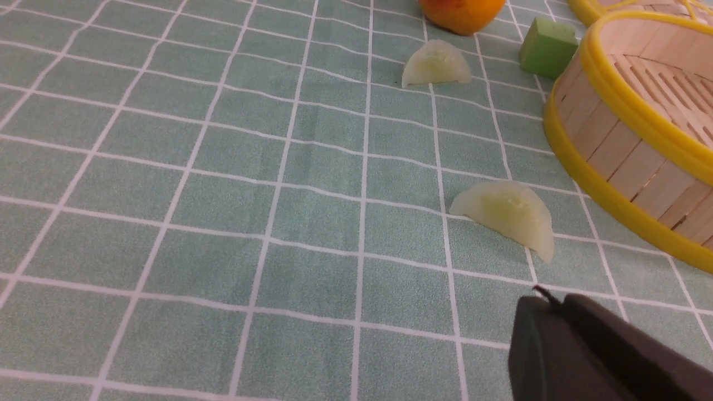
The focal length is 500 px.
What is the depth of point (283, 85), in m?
0.332
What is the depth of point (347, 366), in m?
0.210
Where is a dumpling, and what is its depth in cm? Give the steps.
Pixel: (501, 204)
Edge pixels: (468, 189), (552, 233)
Span in the image = sqrt((552 - 468)**2 + (233 - 189)**2) = 95 px
Actual span ~ 5.5 cm
Distance = focal length * actual span / span in the image = 500 * 5.5 / 95 = 28.9 cm
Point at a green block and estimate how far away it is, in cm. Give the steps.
Pixel: (550, 45)
Edge pixels: (541, 75), (556, 22)
Span in the image = sqrt((556 - 541)**2 + (75 - 22)**2) = 55 px
Actual span ~ 4.4 cm
Distance = focal length * actual span / span in the image = 500 * 4.4 / 55 = 40.0 cm
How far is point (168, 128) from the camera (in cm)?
27.8
